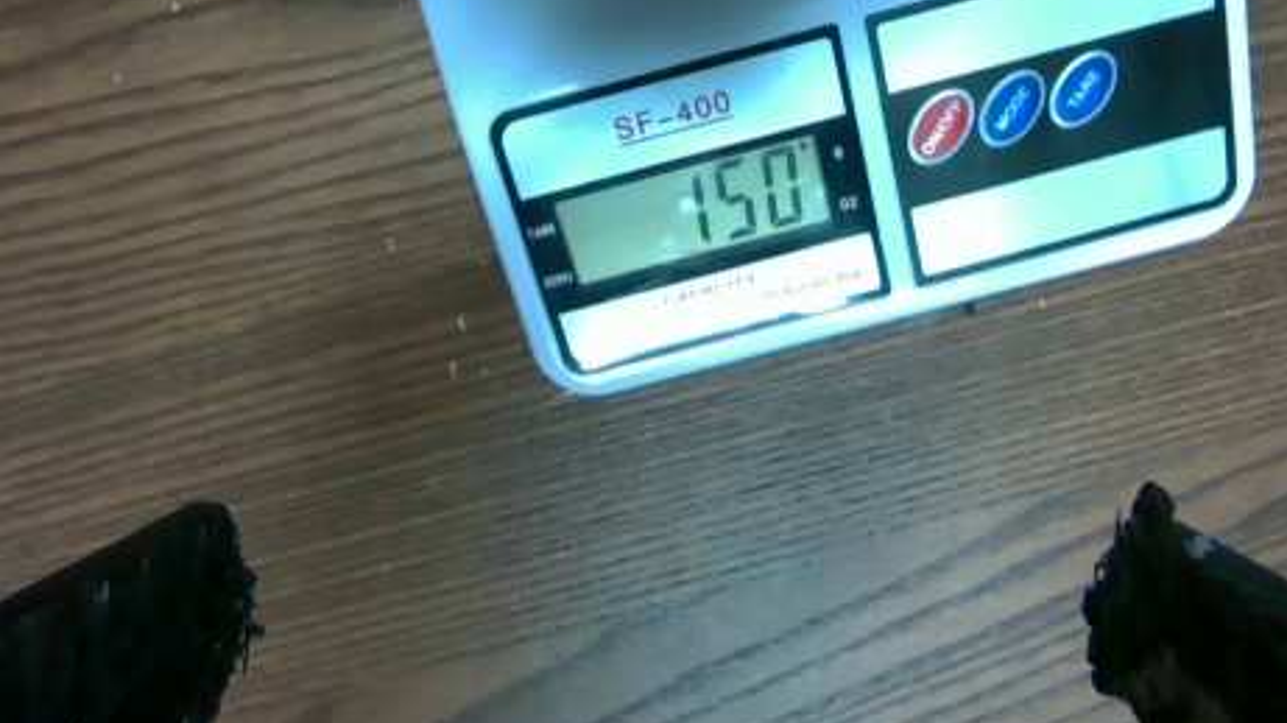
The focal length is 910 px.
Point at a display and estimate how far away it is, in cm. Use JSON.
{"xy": [730, 202], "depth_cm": 17.9}
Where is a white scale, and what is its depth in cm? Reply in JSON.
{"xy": [816, 135], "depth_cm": 17.6}
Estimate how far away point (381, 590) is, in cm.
21.1
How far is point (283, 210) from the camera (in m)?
0.19
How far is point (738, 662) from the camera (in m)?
0.22
